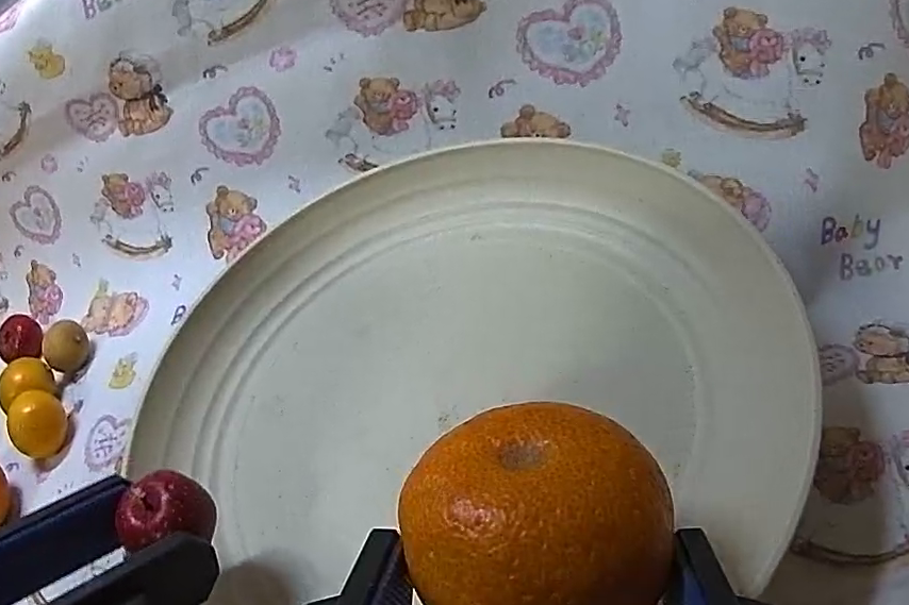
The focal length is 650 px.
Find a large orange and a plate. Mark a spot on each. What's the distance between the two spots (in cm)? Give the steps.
Large orange: at (534, 515), depth ≈ 10.1 cm
Plate: at (451, 285), depth ≈ 20.8 cm
Gap across the image ≈ 5.8 cm
Depth gap = 20.8 − 10.1 = 10.7 cm
Total distance = √(gap across the image² + depth gap²) = √(5.8² + 10.7²) = 12.2 cm
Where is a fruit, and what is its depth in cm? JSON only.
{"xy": [162, 505], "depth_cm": 13.3}
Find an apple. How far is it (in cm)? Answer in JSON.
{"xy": [19, 333], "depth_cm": 24.7}
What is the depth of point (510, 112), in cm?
22.4
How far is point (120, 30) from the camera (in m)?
0.18
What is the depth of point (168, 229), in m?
0.25
